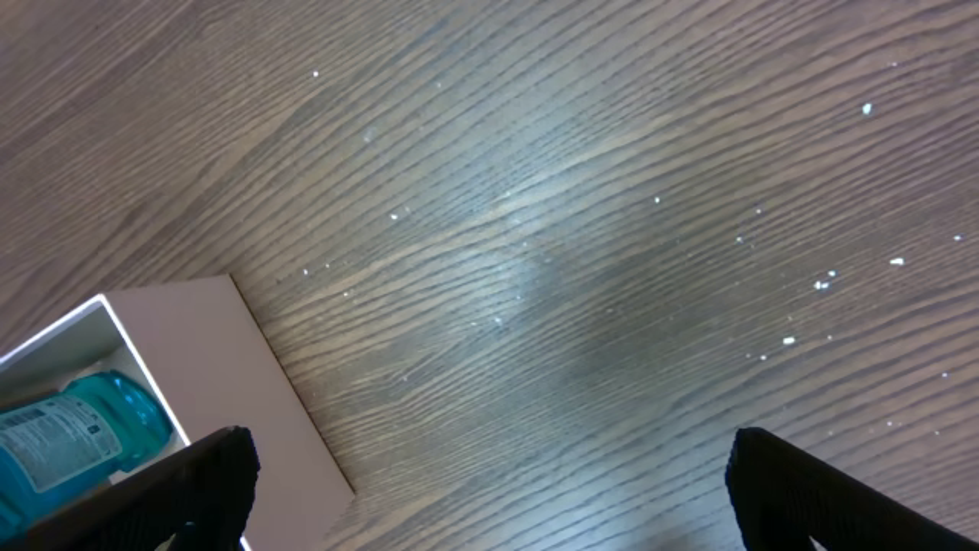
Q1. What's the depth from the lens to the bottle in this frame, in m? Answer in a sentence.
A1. The picture puts the bottle at a depth of 0.323m.

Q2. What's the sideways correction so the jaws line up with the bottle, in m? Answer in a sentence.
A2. The left-right offset of the bottle with respect to the end effector is 0.266m left.

